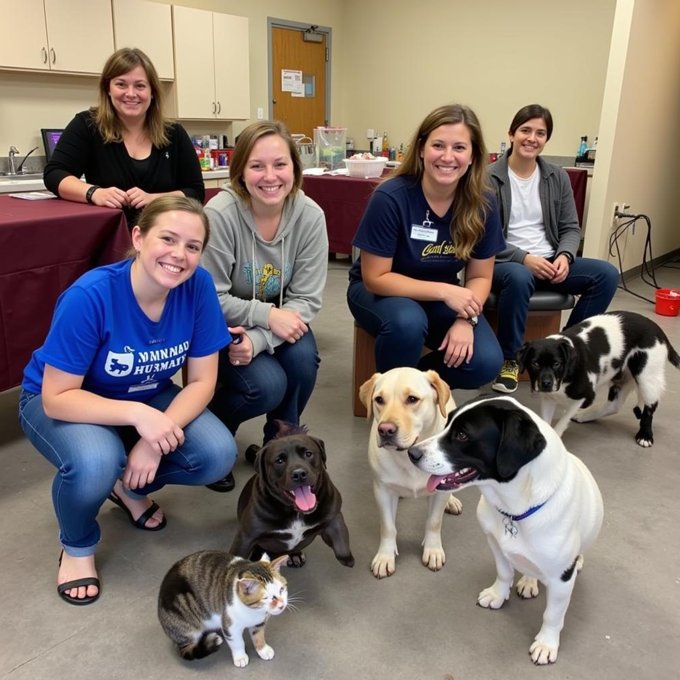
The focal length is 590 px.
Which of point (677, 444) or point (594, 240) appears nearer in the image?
point (677, 444)

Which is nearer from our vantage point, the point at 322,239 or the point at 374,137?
the point at 322,239

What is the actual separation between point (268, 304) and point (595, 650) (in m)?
1.30

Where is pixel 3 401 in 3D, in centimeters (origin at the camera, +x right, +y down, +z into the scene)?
(-152, 28, 266)

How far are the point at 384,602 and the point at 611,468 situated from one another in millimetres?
1150

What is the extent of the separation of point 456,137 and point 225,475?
1330mm

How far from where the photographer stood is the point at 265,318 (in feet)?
6.16

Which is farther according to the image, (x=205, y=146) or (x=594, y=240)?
(x=205, y=146)

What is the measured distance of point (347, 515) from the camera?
6.24 feet

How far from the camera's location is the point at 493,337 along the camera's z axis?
7.35ft

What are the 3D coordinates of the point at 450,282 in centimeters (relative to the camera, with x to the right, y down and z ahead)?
(44, -23, 234)

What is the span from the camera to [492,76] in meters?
6.07

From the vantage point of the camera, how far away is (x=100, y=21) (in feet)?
15.4

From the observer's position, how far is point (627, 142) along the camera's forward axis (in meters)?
4.47

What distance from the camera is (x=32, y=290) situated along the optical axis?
81.5 inches

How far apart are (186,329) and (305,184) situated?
3104 millimetres

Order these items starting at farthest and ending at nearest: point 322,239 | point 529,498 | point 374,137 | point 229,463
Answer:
point 374,137, point 322,239, point 229,463, point 529,498

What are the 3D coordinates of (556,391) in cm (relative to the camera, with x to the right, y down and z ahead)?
(83, 20, 225)

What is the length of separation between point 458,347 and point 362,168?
8.11 feet

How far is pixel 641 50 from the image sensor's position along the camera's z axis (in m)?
4.22

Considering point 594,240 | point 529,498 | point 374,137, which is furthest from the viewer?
point 374,137

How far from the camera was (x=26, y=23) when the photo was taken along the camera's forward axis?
4319 mm

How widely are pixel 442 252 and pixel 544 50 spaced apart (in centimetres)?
455
